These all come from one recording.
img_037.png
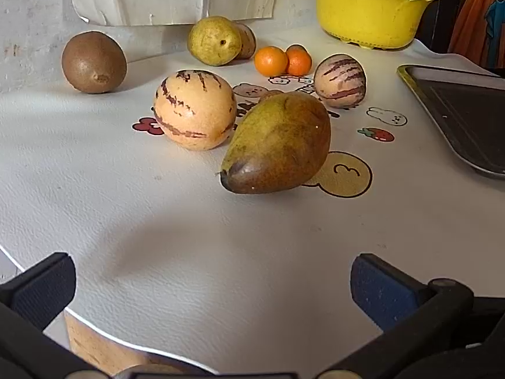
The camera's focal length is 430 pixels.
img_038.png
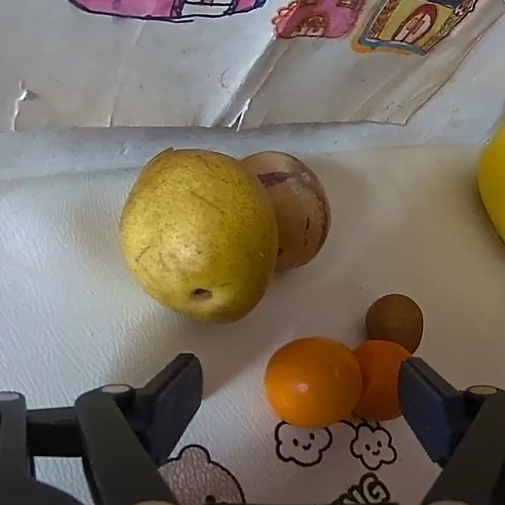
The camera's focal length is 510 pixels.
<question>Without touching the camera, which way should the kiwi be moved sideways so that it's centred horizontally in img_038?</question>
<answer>left</answer>
